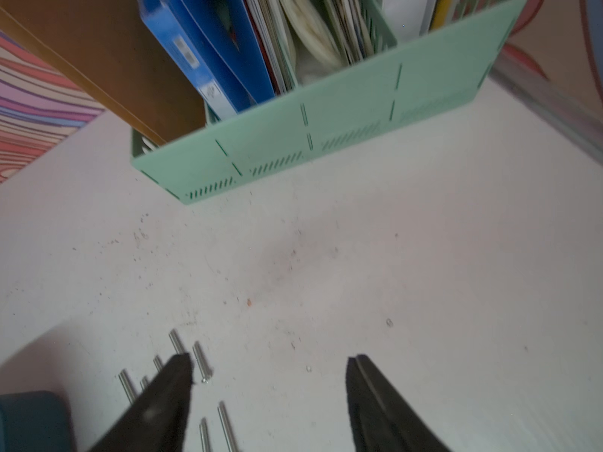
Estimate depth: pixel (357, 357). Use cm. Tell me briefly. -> Relative to the camera, pixel (357, 357) sits at a depth of 9.3 cm.
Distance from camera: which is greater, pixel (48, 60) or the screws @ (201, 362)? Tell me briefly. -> For pixel (48, 60) versus the screws @ (201, 362), the deeper object is the screws @ (201, 362).
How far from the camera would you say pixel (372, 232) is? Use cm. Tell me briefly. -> The z-distance from the camera to pixel (372, 232) is 25.4 cm.
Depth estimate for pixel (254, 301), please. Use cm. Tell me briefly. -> The range from the camera to pixel (254, 301) is 24.8 cm.
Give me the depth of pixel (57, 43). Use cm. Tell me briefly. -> The depth of pixel (57, 43) is 14.6 cm.
